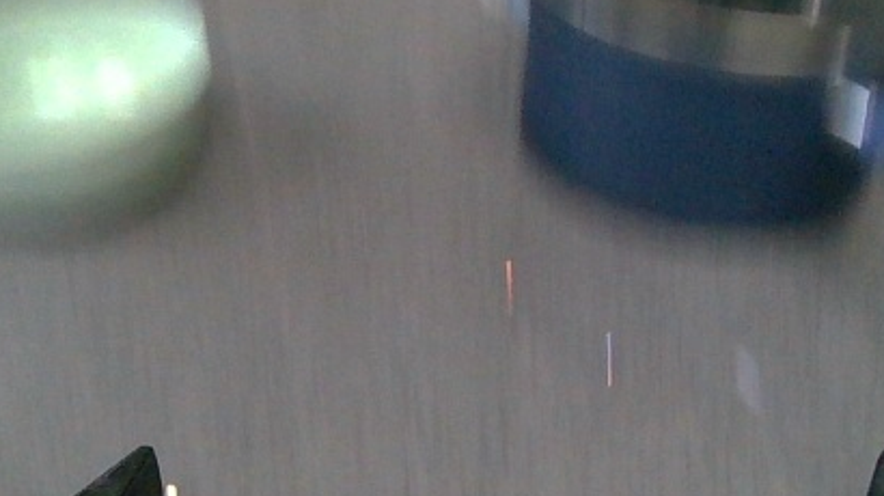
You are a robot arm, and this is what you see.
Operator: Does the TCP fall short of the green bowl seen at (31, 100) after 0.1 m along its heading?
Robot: Yes
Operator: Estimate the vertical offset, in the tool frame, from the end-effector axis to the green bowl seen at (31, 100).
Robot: Down by 0.055 m
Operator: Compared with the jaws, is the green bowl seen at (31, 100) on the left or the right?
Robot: Left
